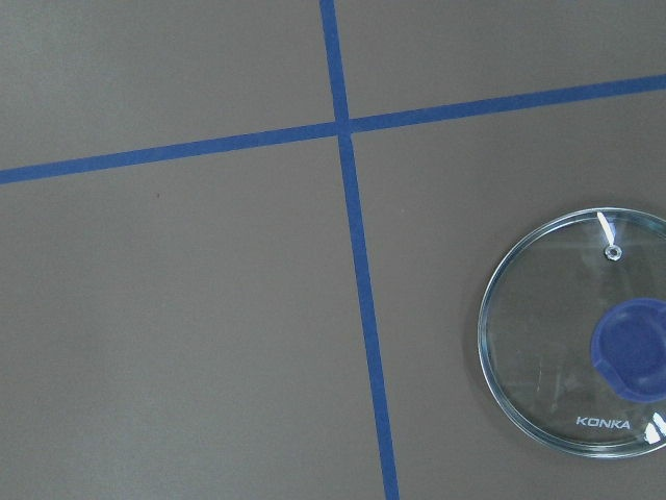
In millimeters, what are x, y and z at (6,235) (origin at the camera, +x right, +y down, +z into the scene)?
(-245, -12, 362)

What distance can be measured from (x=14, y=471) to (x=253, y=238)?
0.850 feet

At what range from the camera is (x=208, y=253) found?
355mm

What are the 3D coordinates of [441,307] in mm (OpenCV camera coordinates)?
(78, 40, 348)

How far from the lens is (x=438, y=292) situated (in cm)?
34.8

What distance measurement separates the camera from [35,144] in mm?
358

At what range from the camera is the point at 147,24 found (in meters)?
0.350

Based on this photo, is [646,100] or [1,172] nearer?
[646,100]

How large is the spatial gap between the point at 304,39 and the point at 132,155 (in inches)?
5.94

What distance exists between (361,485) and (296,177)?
231 millimetres

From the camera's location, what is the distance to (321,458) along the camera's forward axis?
1.169 feet

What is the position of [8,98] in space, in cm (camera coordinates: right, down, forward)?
(-24.1, -11.4, 35.8)

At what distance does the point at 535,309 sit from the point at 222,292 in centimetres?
22.5

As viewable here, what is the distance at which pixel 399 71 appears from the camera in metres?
0.343

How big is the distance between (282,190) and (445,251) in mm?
126

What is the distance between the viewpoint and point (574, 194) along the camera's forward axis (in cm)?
34.0

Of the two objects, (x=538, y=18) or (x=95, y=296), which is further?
(x=95, y=296)

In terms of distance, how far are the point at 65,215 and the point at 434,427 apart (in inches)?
12.37

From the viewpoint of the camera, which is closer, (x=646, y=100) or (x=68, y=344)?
(x=646, y=100)

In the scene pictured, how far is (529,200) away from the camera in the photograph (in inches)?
13.46

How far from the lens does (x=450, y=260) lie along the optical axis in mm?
346
